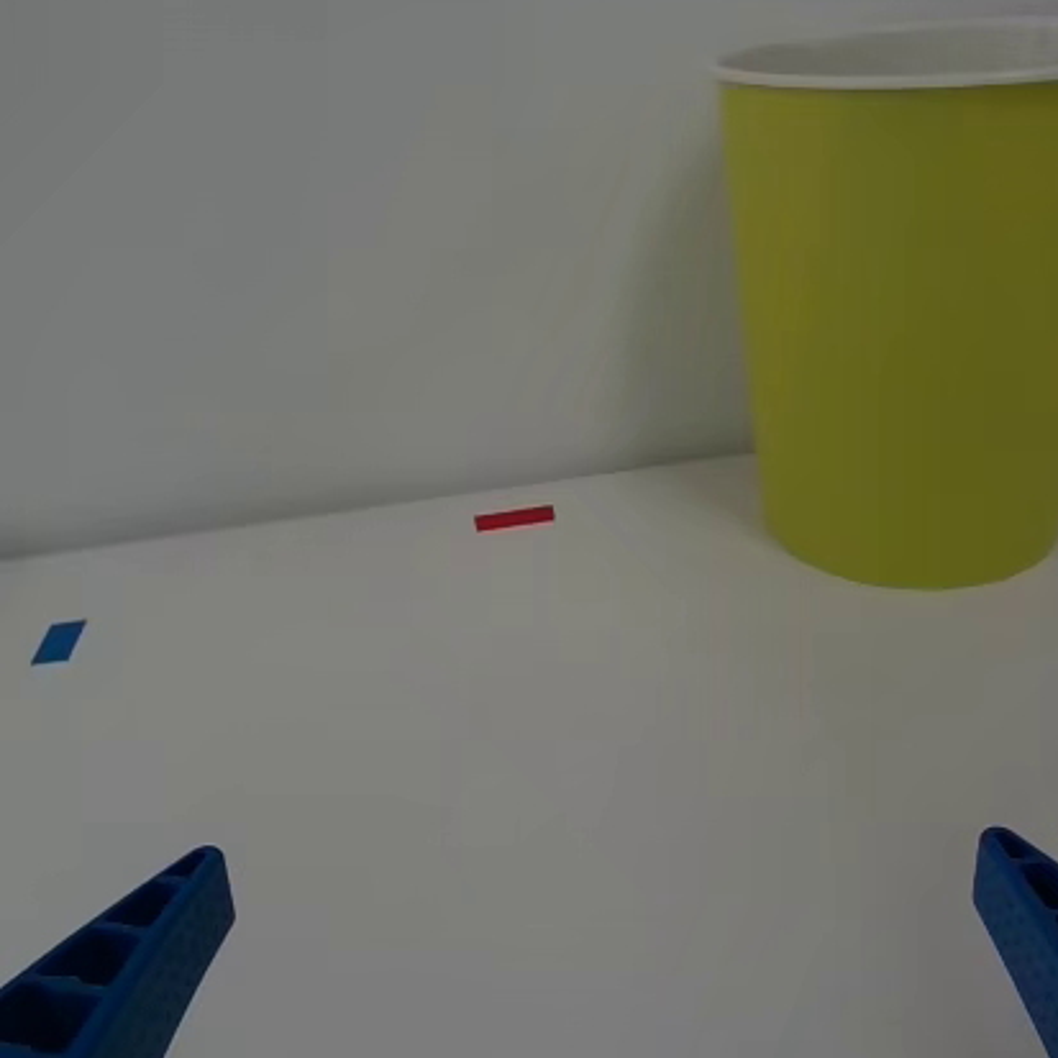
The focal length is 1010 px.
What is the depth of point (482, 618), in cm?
50.6
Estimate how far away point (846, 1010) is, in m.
0.30
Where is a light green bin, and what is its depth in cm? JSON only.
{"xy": [951, 283], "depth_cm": 40.0}
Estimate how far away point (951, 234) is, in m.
0.39
